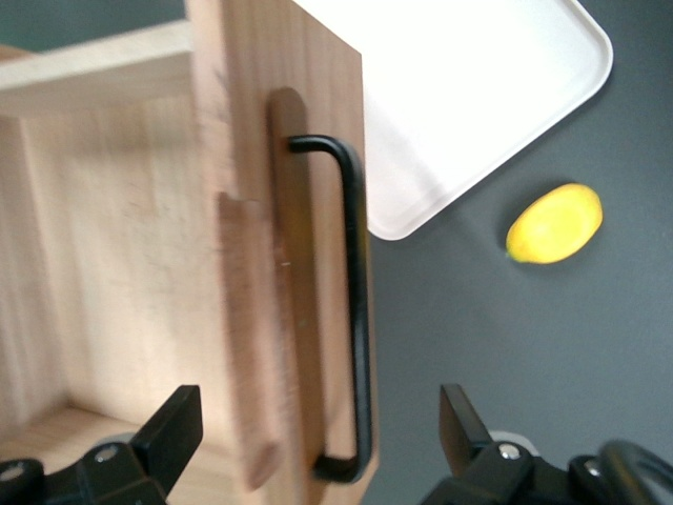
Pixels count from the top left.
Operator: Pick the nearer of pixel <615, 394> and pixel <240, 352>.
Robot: Pixel <240, 352>.
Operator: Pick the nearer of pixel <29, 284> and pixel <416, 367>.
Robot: Pixel <29, 284>.
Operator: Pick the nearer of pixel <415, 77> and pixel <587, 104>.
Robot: Pixel <587, 104>.
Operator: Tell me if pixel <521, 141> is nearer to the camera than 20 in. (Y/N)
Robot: Y.
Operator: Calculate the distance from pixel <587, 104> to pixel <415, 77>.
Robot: 6 in.
